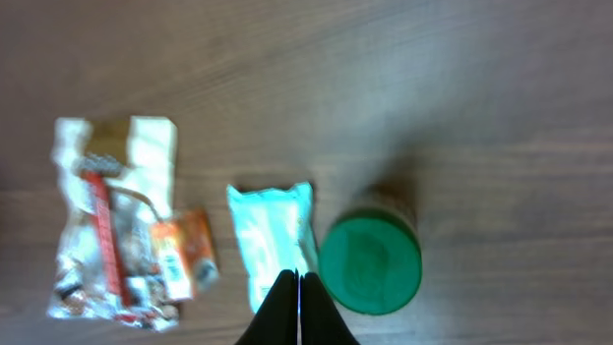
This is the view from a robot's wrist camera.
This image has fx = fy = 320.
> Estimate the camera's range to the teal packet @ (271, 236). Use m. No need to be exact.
roughly 0.28 metres
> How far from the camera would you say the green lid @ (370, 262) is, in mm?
roughly 196 millimetres
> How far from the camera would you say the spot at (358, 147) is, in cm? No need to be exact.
roughly 27 centimetres
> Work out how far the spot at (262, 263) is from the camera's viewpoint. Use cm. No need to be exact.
roughly 29 centimetres
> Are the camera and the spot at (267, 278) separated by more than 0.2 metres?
yep
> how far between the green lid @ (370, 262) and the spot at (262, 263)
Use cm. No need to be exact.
roughly 13 centimetres
